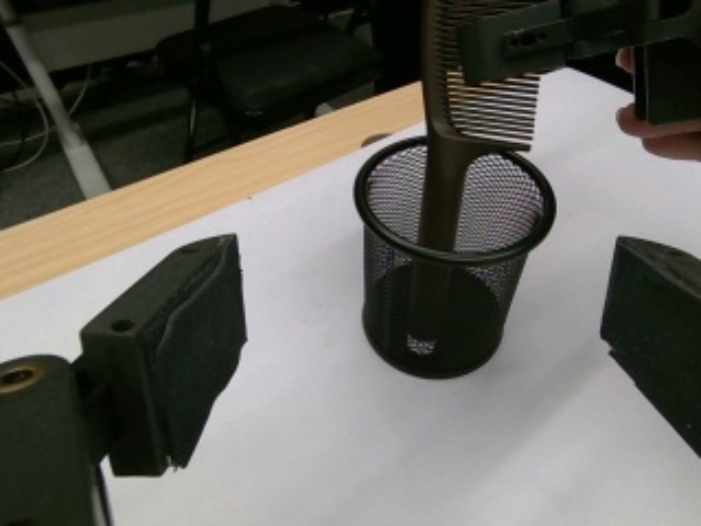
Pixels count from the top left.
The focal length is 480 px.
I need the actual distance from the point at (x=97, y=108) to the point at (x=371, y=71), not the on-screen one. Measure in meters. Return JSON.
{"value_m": 1.134}
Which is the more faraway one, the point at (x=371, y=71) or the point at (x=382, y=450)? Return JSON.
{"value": "point at (x=371, y=71)"}
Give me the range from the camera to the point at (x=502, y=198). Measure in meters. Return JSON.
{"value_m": 0.237}
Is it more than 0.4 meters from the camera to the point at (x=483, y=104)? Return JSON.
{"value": false}
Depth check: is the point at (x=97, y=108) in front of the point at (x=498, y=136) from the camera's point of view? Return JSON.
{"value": false}
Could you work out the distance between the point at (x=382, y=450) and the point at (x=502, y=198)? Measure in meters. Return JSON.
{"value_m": 0.139}
